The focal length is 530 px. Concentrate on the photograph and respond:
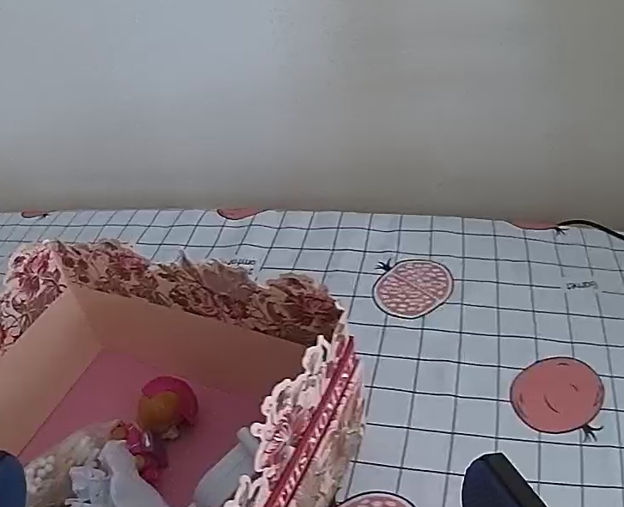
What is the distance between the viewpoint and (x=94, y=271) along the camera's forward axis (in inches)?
13.40

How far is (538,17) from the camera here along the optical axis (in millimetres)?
401

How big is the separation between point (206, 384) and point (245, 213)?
225 millimetres

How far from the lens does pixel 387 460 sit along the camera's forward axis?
0.308m

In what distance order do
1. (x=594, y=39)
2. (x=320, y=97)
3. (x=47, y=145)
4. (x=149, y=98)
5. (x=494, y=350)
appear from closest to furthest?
(x=494, y=350) → (x=594, y=39) → (x=320, y=97) → (x=149, y=98) → (x=47, y=145)

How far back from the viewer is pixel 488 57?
43.7 cm

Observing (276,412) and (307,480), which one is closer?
(276,412)

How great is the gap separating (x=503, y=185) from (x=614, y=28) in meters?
0.197

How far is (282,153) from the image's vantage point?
554mm

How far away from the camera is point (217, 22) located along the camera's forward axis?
0.478 metres

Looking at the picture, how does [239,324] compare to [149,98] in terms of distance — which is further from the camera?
[149,98]

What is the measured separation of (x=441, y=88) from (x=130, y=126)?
1.138 feet

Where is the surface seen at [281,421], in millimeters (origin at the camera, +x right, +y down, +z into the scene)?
(-12, 69, 209)

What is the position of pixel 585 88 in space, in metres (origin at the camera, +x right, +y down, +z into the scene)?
(0.254, -0.154, 0.425)

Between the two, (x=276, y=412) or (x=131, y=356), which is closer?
(x=276, y=412)

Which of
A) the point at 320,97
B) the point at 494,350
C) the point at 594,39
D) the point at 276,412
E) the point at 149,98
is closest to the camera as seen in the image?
the point at 276,412

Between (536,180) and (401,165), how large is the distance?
0.139 m

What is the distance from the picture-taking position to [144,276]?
1.050 ft

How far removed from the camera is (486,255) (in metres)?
0.445

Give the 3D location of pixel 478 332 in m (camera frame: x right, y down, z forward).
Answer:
(0.125, 0.057, 0.380)

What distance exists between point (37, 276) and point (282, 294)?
18.5 cm

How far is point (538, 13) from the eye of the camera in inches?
15.68

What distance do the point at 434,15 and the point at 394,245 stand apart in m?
0.210
